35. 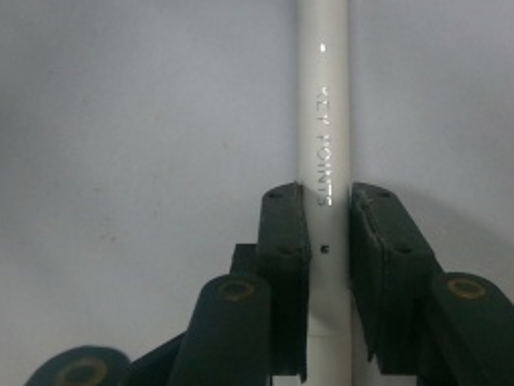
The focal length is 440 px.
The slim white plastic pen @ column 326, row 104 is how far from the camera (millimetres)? 93 millimeters
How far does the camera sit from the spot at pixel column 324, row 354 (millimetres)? 89 millimeters
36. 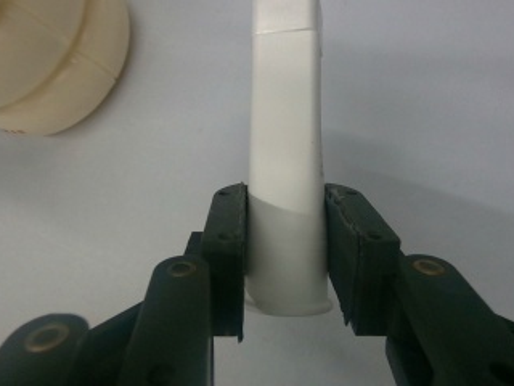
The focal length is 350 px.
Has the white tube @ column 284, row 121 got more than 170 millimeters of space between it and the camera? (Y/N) N
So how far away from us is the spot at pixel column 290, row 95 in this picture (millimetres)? 84 millimeters
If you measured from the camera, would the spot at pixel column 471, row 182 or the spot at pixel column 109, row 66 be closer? the spot at pixel column 471, row 182
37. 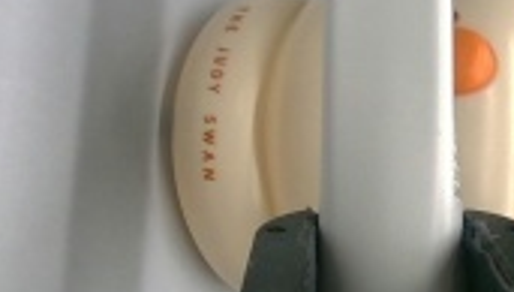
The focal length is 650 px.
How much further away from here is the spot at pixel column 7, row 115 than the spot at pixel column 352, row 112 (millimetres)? 62 millimeters
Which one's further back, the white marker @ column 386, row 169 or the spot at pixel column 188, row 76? the spot at pixel column 188, row 76
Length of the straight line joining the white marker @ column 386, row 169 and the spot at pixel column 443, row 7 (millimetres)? 24 millimeters
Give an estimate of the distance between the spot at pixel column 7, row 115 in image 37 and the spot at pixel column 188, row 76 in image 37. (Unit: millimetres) 53 millimeters
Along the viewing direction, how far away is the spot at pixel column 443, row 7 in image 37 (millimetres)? 89 millimeters
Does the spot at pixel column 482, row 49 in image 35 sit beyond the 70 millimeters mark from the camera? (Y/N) Y
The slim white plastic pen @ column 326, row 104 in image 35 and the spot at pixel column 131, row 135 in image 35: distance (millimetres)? 63 millimeters
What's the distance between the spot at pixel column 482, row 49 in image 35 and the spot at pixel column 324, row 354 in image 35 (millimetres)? 80 millimeters
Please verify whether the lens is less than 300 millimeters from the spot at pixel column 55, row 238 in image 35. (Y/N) Y
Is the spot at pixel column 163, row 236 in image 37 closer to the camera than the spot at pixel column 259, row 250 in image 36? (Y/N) N
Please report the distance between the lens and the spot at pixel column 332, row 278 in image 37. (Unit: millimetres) 85 millimeters
